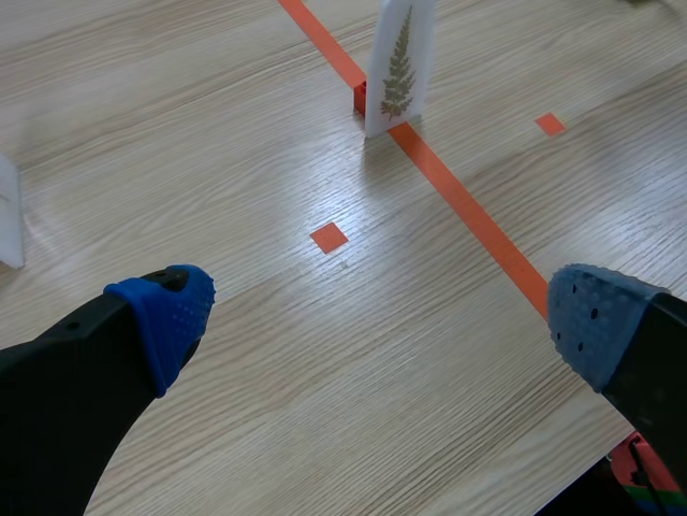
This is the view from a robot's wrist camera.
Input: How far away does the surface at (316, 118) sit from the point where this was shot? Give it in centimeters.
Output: 33.7
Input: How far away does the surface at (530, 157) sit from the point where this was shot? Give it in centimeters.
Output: 32.5
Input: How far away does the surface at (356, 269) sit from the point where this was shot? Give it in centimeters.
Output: 28.7
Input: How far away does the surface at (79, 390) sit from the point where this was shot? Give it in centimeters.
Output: 7.2
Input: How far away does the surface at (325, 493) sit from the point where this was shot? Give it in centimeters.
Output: 23.4
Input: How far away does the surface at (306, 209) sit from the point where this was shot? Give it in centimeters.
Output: 30.5
